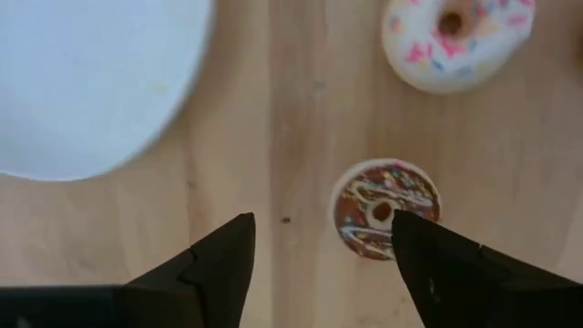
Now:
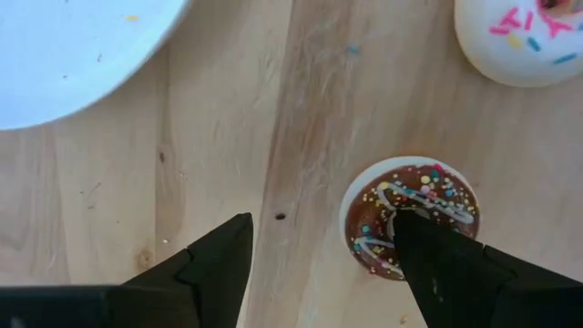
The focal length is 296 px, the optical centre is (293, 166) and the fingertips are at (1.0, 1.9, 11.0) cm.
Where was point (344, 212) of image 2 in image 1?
[332, 209]
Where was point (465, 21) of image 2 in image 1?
[389, 55]
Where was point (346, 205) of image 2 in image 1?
[332, 203]
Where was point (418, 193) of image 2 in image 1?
[383, 187]
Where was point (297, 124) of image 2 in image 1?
[287, 145]
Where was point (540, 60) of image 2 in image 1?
[449, 76]
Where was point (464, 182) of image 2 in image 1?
[420, 174]
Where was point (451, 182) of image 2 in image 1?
[408, 176]
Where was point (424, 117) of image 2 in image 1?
[382, 128]
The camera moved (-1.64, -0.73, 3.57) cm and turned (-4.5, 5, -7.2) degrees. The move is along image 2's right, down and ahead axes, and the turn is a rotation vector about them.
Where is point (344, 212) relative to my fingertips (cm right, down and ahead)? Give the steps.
Same point in image 1: (332, 209)
Lens distortion: small
Corrected for the turn = (332, 209) rotated by (4.5, -5, 7.2) degrees = (302, 188)
Shift in x = 302 - 344 = -42 px
Pixels from centre = 302 - 293 = 9 px
Depth = (focal length * move right - pixels from centre * move ahead) / shift = (296 * (-1.64) - 9 * 3.57) / (-42) = (-485.44 - 32.13) / (-42) = -517.57 / (-42) = 12.3 cm
Right of the camera = (x - centre x) * depth / focal length = (344 - 293) * 12.3 / 296 = 2.1 cm
Down from the camera = (y - centre y) * depth / focal length = (212 - 166) * 12.3 / 296 = 1.9 cm
From the fingertips = (right, down, depth) - fingertips = (2.1, 1.9, 12.3) - (1.0, 1.9, 11.0) = (1.1, 0.0, 1.3) cm
Between the fingers? maybe
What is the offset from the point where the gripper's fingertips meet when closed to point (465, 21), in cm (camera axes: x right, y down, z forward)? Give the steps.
Same point in image 1: (389, 55)
Lens distortion: small
Corrected for the turn = (389, 55) rotated by (4.5, -5, 7.2) degrees = (378, 43)
Shift in x = 378 - 465 = -87 px
Pixels from centre = 378 - 293 = 85 px
Depth = (focal length * move right - pixels from centre * move ahead) / shift = (296 * (-1.64) - 85 * 3.57) / (-87) = (-485.44 - 303.45) / (-87) = -788.89 / (-87) = 9.1 cm
Right of the camera = (x - centre x) * depth / focal length = (465 - 293) * 9.1 / 296 = 5.3 cm
Down from the camera = (y - centre y) * depth / focal length = (21 - 166) * 9.1 / 296 = -4.5 cm
From the fingertips = (right, down, depth) - fingertips = (5.3, -4.5, 9.1) - (1.0, 1.9, 11.0) = (4.3, -6.4, -1.9) cm
Between the fingers? no
